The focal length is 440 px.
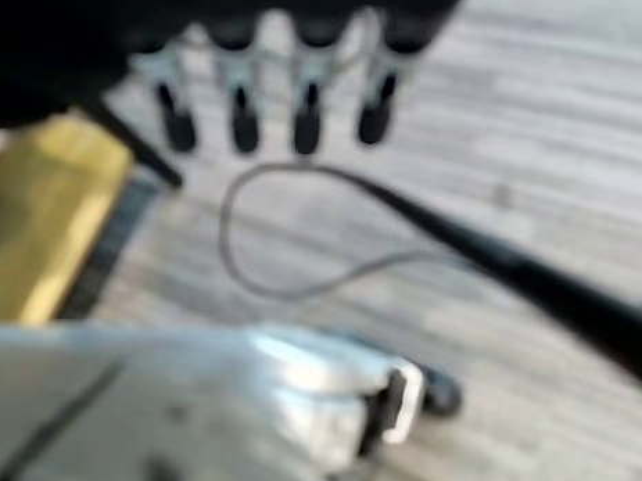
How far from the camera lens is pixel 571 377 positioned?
22.85 inches

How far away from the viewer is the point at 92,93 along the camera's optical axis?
9.2 cm

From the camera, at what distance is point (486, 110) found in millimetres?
708

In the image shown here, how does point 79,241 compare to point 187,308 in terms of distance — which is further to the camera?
point 187,308

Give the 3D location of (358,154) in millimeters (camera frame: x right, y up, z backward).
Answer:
(61, 142, -724)

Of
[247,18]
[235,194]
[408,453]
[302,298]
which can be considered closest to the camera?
[247,18]

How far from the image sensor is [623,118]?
0.670 metres

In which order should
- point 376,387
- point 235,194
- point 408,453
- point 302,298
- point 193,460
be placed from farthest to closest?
point 235,194 > point 302,298 > point 408,453 > point 376,387 > point 193,460

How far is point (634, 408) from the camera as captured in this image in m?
0.561

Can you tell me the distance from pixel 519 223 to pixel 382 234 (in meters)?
0.191

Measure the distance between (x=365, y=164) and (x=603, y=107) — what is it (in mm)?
355

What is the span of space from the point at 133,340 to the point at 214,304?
1.559ft

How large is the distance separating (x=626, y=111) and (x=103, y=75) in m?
0.778

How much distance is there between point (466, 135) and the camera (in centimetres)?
70.2

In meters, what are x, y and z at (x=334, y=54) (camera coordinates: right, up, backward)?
(0.004, 0.049, -0.114)

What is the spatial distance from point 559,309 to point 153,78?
0.372 feet

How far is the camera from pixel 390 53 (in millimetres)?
104

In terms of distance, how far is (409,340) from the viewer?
24.66 inches

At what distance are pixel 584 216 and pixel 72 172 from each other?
74.6 cm

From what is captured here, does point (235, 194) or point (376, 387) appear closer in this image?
point (376, 387)

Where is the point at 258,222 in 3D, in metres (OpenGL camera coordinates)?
(-0.104, 0.030, -0.720)

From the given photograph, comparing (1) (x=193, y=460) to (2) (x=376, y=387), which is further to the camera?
(2) (x=376, y=387)

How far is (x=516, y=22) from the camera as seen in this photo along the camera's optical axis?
744 millimetres
